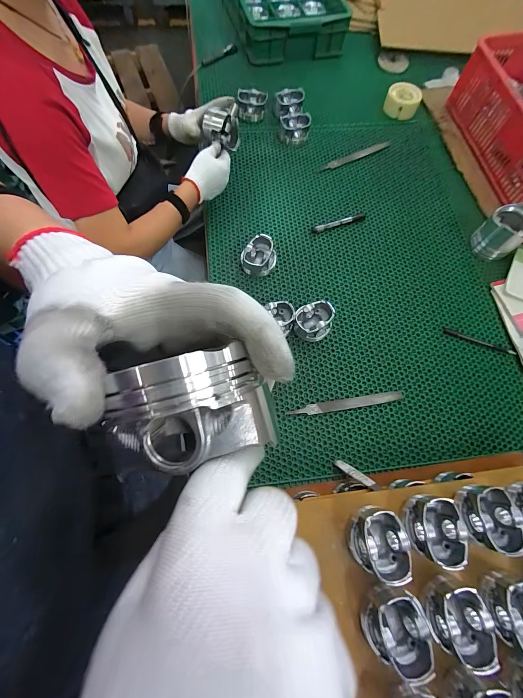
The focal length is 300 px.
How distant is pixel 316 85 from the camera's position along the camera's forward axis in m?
0.89

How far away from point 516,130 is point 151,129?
2.864 ft

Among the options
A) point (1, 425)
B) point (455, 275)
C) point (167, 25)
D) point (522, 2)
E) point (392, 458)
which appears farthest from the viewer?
point (167, 25)

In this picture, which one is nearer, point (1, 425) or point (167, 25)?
point (1, 425)

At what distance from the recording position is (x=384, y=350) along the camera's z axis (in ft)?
2.09

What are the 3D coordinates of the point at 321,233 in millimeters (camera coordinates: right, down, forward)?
(148, -285, 732)

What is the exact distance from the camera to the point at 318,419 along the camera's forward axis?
1.919 ft

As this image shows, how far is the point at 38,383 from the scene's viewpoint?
0.11 meters

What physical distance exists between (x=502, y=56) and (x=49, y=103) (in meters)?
1.12

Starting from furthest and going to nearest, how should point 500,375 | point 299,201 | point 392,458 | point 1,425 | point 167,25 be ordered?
point 167,25 → point 299,201 → point 500,375 → point 392,458 → point 1,425

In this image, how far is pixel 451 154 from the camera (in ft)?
2.72

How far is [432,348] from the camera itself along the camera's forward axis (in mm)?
640

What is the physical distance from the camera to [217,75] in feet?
3.06

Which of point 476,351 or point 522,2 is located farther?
point 522,2

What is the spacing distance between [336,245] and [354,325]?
0.22 m

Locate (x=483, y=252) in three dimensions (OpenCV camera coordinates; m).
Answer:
(0.532, -0.229, 0.711)

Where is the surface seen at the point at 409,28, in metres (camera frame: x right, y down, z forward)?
(0.530, -1.148, 1.068)

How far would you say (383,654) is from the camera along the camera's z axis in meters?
0.36

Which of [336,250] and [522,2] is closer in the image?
[336,250]

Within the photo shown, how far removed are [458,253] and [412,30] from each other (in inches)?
38.44

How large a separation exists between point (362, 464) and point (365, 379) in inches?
6.55

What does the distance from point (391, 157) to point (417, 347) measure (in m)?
0.55

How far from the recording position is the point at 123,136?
23.32 inches
